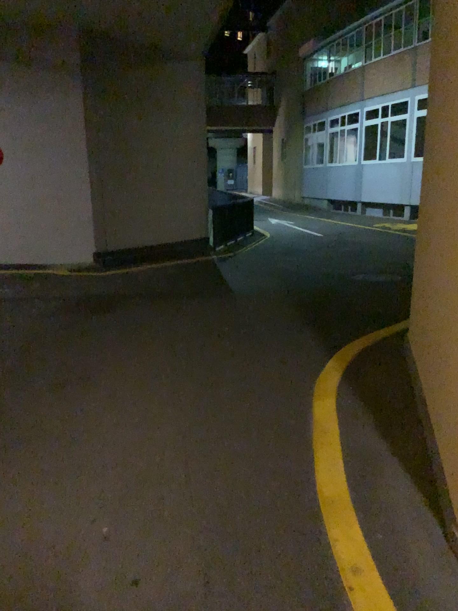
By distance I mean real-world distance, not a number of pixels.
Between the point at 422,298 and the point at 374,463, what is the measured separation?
1394 millimetres

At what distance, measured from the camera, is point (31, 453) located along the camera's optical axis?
110 inches

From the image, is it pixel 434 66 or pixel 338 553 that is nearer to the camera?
pixel 338 553

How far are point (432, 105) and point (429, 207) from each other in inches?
26.1

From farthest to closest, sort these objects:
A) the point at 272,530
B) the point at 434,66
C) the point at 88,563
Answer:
the point at 434,66, the point at 272,530, the point at 88,563

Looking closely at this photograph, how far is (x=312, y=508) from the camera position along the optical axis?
7.60 feet

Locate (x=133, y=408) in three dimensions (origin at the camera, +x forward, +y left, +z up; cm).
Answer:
(333, 62, -72)

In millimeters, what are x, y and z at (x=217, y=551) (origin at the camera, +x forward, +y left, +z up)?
(2066, 45, -1031)

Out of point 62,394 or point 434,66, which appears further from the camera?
point 62,394

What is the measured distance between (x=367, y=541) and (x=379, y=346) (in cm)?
258

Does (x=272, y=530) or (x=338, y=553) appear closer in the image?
(x=338, y=553)

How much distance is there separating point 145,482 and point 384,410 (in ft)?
5.22

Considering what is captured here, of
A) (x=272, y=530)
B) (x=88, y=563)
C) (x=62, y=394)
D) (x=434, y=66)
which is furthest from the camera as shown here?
(x=62, y=394)

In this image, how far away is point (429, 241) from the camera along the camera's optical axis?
3457 millimetres

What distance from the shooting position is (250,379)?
12.5 ft

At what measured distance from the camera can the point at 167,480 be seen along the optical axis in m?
2.55

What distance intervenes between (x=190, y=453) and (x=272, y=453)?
1.47 feet

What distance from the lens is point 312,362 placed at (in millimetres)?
4113

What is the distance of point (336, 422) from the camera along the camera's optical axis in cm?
310

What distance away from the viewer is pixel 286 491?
2.44m

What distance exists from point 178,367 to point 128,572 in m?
2.15

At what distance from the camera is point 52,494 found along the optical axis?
7.96 feet

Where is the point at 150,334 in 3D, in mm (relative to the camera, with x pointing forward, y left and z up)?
(4871, 749, -341)
